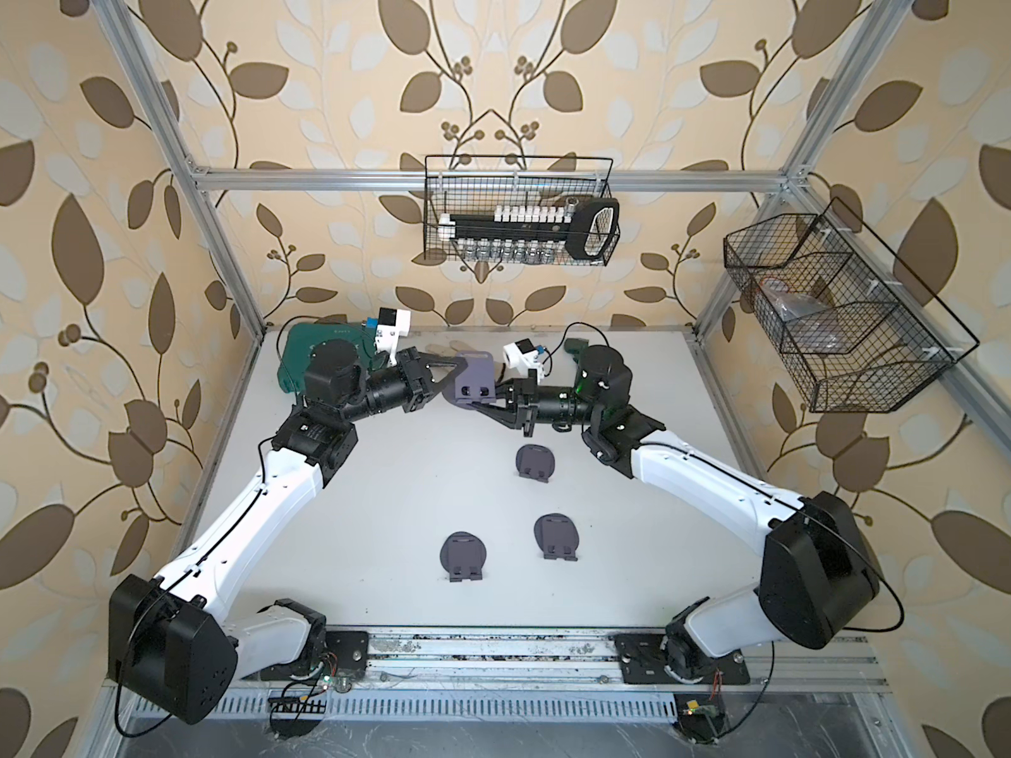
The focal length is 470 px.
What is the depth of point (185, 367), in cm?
96.1
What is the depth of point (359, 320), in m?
1.24
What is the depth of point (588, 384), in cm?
62.1
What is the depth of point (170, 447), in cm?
90.7
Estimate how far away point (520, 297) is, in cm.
118.8
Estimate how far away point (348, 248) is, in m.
1.07
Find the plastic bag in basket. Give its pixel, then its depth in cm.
(812, 324), 71.3 cm
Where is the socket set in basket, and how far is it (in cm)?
(585, 228), 84.0 cm
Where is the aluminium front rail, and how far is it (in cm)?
(392, 661), 77.1 cm
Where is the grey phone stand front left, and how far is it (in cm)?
(462, 555), 85.5 cm
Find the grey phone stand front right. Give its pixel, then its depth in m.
(555, 534), 0.880 m
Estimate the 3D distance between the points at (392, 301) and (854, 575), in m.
0.99
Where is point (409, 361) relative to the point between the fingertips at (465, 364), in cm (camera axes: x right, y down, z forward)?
-7.6, -0.2, -6.9
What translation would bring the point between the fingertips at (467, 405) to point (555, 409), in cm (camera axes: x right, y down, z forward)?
12.4, 0.3, -3.8
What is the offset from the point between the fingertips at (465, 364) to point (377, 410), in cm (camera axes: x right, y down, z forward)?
-11.9, 6.4, -5.7
